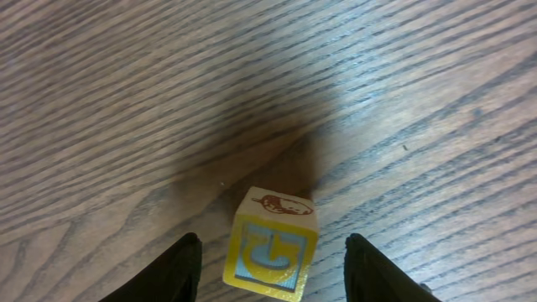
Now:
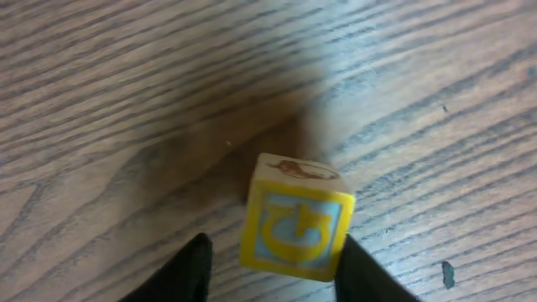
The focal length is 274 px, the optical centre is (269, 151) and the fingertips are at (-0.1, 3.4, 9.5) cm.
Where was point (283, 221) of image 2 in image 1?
[259, 249]
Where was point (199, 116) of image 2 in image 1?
[196, 162]
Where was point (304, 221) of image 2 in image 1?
[276, 249]
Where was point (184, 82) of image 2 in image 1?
[183, 136]
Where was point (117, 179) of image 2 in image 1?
[133, 215]
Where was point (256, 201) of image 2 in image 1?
[237, 232]
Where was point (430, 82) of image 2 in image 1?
[388, 126]
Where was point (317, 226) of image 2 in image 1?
[287, 253]
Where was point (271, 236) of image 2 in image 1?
[249, 261]
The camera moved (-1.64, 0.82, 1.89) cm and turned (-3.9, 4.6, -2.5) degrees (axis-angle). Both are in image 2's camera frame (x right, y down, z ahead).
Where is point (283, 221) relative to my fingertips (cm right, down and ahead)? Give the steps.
Match in image 1: (259, 249)
Lens distortion: small
With the camera's turn undone = (259, 249) rotated by (3.9, -4.6, 2.5) degrees = (234, 228)
Disparity in x = 234 − 283 = -49 px
Pixels from centre = 234 − 269 = -35 px
Depth = (focal length × move right − pixels from centre × move ahead) ÷ disparity = (274 × (-1.64) − (-35) × 1.89) ÷ (-49) = (-449.36 − (-66.15)) ÷ (-49) = -383.21 ÷ (-49) = 7.8 cm
Right of the camera = (x − centre x) × depth ÷ focal length = (283 − 269) × 7.8 ÷ 274 = 0.4 cm
Down from the camera = (y − centre y) × depth ÷ focal length = (221 − 151) × 7.8 ÷ 274 = 2.0 cm
Offset = (right, down, depth) − fingertips = (0.4, 2.0, 7.8) − (-0.1, 3.4, 9.5) = (0.5, -1.4, -1.7) cm
Between the fingers? no
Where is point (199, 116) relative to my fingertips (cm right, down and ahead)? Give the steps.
Match in image 1: (196, 162)
Lens distortion: small
With the camera's turn undone = (196, 162) rotated by (3.9, -4.6, 2.5) degrees = (172, 140)
Disparity in x = 172 − 199 = -27 px
Pixels from centre = 172 − 269 = -97 px
Depth = (focal length × move right − pixels from centre × move ahead) ÷ disparity = (274 × (-1.64) − (-97) × 1.89) ÷ (-27) = (-449.36 − (-183.33)) ÷ (-27) = -266.03 ÷ (-27) = 9.9 cm
Right of the camera = (x − centre x) × depth ÷ focal length = (199 − 269) × 9.9 ÷ 274 = -2.5 cm
Down from the camera = (y − centre y) × depth ÷ focal length = (116 − 151) × 9.9 ÷ 274 = -1.3 cm
Offset = (right, down, depth) − fingertips = (-2.5, -1.3, 9.9) − (-0.1, 3.4, 9.5) = (-2.4, -4.7, 0.4) cm
Between the fingers? no
